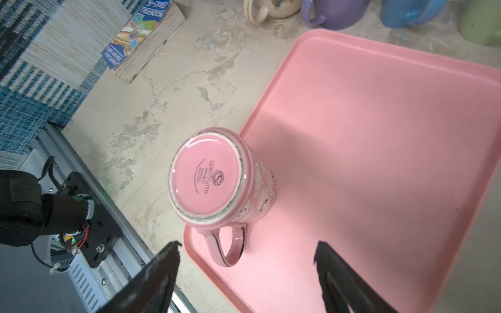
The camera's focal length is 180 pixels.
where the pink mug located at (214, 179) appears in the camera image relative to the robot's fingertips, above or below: above
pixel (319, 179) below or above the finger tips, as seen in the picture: above
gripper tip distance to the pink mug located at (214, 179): 2.8 inches
